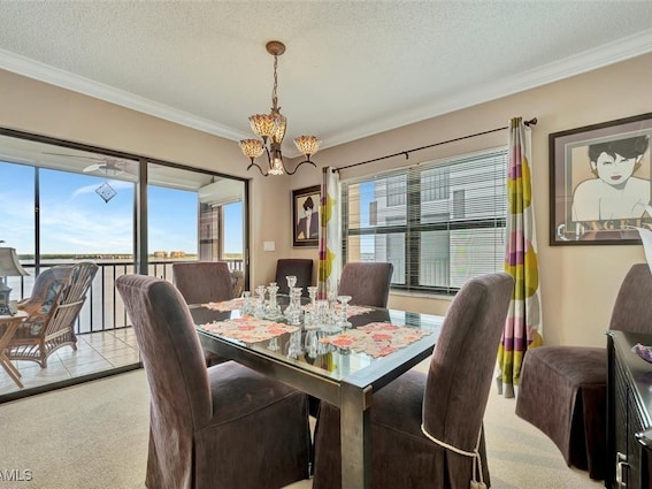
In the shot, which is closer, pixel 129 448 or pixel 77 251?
pixel 129 448

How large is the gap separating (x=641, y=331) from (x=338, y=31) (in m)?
2.48

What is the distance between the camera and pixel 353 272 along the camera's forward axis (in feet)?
8.46

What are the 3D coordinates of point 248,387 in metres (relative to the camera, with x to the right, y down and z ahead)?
(-0.36, 0.67, 1.45)

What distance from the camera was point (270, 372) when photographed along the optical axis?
3.97ft

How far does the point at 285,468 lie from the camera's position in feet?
4.73

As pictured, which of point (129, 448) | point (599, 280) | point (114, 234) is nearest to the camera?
point (129, 448)

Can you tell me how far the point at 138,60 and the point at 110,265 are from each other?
111 inches

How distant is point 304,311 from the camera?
79.0 inches

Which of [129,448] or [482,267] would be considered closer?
[129,448]

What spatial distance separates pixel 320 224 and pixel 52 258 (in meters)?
2.76

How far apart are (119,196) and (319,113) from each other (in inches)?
94.4

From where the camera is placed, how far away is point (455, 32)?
200 centimetres

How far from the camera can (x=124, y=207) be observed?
134 inches

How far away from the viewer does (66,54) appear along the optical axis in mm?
2173

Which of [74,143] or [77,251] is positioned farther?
[77,251]

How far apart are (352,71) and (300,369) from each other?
2.25 meters

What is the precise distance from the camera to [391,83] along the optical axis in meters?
2.61

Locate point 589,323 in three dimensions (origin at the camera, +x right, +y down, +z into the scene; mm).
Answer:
(1895, 572, 2262)

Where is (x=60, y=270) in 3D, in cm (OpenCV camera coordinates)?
(-247, 25, 282)

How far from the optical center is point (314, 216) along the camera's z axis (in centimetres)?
410

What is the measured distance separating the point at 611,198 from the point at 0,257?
4507mm

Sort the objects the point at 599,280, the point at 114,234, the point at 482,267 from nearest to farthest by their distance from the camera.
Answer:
the point at 599,280
the point at 482,267
the point at 114,234
